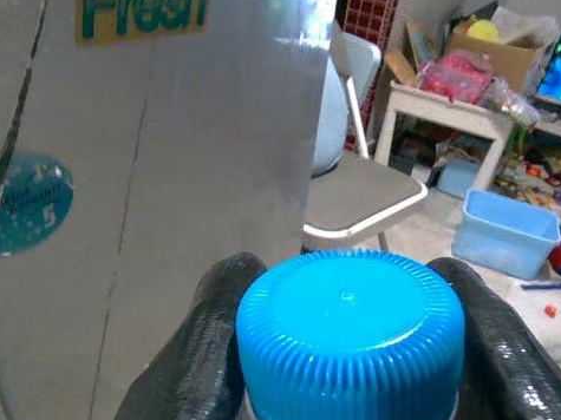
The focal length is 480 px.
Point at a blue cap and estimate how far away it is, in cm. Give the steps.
Position in the image: (351, 336)
Endpoints: (240, 358), (462, 358)
Size in pixels = 462 - 240 = 222 px
Actual size ≈ 3.0 cm
Depth = focal length · actual size / size in pixels = 480 · 3.0 / 222 = 6.5 cm
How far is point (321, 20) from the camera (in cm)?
52.3
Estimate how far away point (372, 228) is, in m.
0.929
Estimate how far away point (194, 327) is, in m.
0.068
